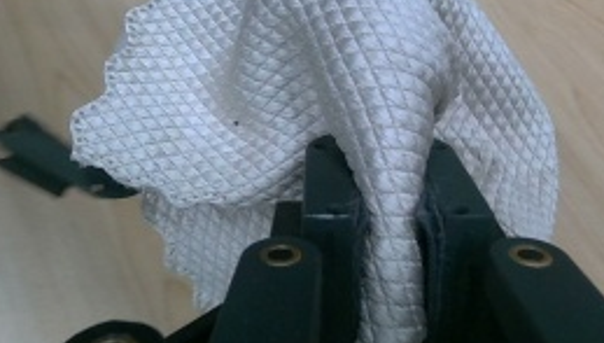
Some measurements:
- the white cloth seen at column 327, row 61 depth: 91mm
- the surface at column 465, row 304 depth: 78mm
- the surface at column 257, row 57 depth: 106mm
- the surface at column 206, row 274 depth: 132mm
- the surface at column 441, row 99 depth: 101mm
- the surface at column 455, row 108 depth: 110mm
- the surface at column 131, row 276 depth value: 239mm
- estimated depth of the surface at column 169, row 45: 125mm
